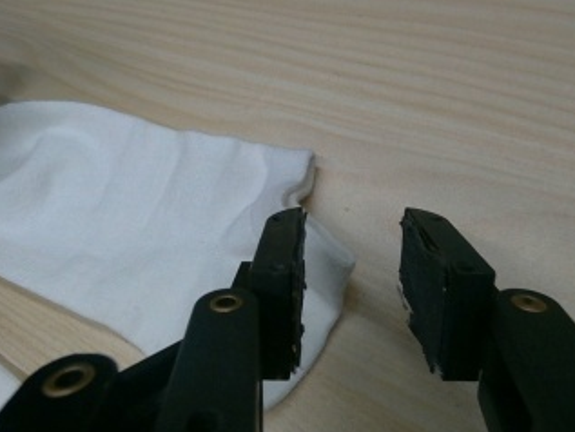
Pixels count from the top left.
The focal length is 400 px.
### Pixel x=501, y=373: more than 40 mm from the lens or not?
yes

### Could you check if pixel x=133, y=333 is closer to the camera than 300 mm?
yes

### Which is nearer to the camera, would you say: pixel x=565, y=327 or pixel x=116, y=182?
pixel x=565, y=327

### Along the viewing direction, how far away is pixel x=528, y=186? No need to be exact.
127 mm

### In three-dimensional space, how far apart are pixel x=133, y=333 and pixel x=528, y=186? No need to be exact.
145 mm

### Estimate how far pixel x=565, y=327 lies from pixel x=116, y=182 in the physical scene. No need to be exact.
166 mm

